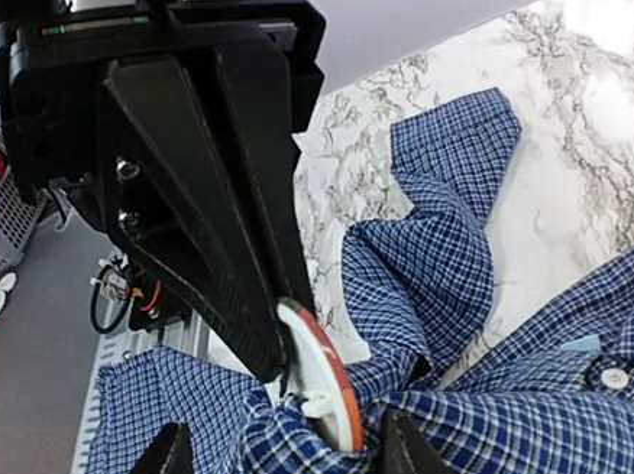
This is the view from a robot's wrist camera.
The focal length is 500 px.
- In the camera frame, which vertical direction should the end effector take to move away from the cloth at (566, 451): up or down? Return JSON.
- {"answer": "up"}
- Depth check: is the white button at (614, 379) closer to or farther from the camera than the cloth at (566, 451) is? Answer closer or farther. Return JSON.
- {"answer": "farther"}
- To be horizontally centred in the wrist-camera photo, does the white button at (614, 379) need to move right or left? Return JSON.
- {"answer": "left"}
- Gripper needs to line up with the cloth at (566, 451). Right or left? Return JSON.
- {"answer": "right"}
